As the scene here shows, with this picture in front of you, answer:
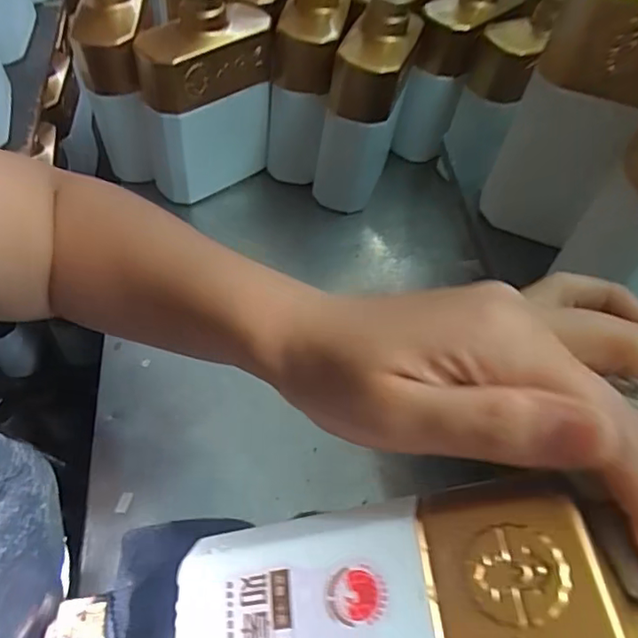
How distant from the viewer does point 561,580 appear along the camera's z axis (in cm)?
15.2

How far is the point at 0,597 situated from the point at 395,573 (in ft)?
0.518

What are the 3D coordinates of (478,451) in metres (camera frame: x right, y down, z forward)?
(0.043, 0.036, 0.156)

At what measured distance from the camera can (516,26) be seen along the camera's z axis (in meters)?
0.476

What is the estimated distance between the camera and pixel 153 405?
0.399 meters

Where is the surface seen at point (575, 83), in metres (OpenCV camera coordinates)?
(0.120, -0.110, 0.283)

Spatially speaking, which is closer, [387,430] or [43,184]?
[387,430]

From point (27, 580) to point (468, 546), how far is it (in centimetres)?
18.0

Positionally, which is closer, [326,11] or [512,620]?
[512,620]

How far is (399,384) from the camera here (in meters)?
0.168

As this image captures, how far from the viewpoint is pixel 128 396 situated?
0.397 meters

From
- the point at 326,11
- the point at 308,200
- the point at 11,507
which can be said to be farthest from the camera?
the point at 308,200

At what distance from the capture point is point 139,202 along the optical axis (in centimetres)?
29.4

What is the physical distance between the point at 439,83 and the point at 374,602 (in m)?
0.464

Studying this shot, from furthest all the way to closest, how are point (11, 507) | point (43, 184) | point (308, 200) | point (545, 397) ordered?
point (308, 200)
point (43, 184)
point (11, 507)
point (545, 397)

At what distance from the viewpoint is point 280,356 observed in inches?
8.11

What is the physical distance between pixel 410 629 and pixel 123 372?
0.304 metres

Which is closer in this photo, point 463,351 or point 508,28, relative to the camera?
point 463,351

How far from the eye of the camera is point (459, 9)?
1.583 feet

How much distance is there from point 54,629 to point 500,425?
209mm

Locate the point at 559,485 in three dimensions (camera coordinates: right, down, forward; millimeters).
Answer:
(71, 50, 172)

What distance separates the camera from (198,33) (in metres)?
0.416

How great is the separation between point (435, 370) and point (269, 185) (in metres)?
0.413
